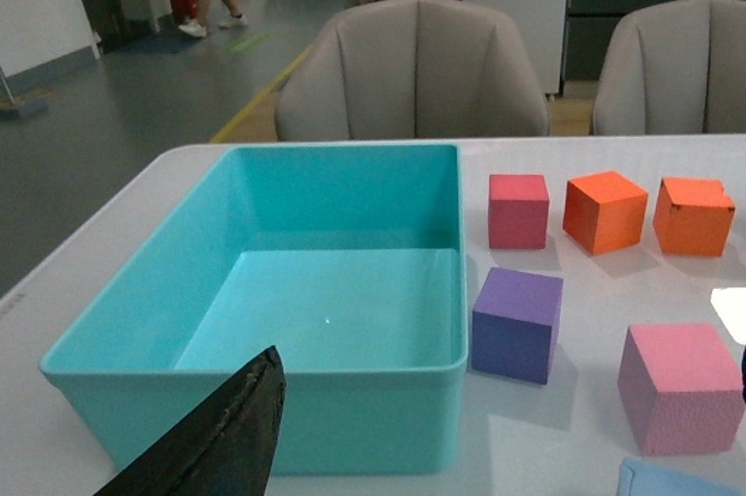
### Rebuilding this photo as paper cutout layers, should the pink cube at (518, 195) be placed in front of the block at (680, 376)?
no

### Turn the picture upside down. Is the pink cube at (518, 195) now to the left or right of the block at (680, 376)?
right

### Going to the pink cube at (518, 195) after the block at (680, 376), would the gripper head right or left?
left

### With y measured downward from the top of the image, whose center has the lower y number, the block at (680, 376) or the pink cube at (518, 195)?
the pink cube

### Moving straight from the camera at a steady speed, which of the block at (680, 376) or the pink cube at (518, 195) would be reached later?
the pink cube

